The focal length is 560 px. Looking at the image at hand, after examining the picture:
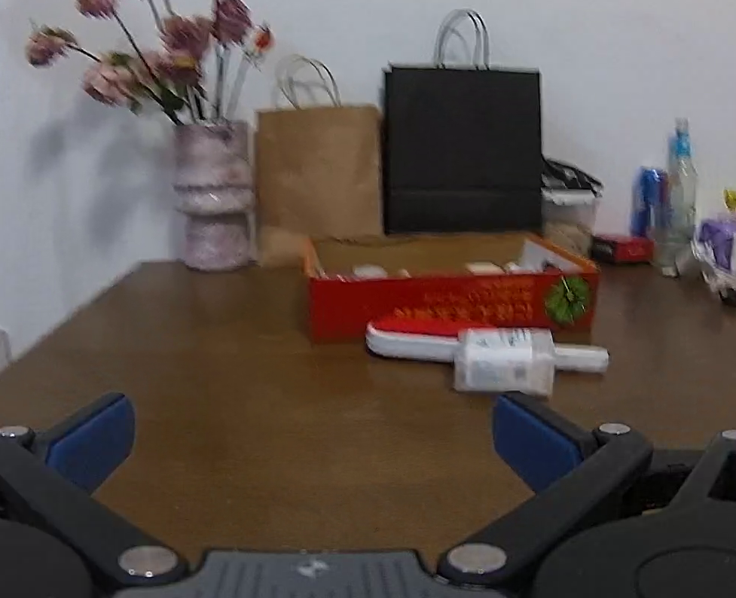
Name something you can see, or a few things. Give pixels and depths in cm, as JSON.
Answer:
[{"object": "black bag", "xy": [462, 148], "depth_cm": 85.9}, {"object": "brown table", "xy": [243, 374], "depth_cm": 51.0}, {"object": "red open box", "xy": [450, 303], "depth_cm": 59.0}, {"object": "brown paper bag", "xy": [319, 178], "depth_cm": 90.2}, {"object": "white labelled package", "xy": [503, 370], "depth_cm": 45.1}]

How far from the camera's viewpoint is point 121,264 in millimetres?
990

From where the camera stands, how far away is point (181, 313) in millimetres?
676

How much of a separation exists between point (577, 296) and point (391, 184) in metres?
0.377

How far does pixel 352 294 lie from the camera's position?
1.890 feet

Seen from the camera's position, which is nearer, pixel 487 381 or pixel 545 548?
pixel 545 548

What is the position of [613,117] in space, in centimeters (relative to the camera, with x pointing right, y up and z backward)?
(47.8, 33.6, -96.8)

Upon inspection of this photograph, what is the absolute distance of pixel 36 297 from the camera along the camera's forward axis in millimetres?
995

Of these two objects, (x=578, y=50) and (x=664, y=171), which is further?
(x=664, y=171)

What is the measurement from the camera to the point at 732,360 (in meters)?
0.511

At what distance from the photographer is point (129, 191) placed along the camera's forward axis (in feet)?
3.129

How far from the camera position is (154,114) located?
0.917 m

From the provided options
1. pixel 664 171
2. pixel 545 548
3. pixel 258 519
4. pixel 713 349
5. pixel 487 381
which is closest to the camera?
pixel 545 548

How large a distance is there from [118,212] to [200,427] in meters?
0.691

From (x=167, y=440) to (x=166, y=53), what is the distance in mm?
563

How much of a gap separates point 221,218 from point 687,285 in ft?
2.474

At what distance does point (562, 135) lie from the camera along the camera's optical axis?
3.196 feet

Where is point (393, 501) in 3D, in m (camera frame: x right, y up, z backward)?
(0.017, -0.125, -0.332)
